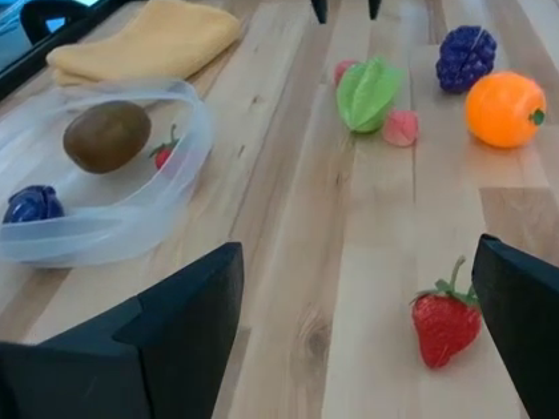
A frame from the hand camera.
Input: To fix the centring error on the brown kiwi, should the camera be rotated right or left?
Output: left
Input: A card covers exactly one half of the image, left or right. Which half must it be if the brown kiwi is hidden?
Output: left
Input: If the image were mirrored left to right before planning, on which side, right or left, would the yellow-orange cloth near <180, 32> appear?
Output: right
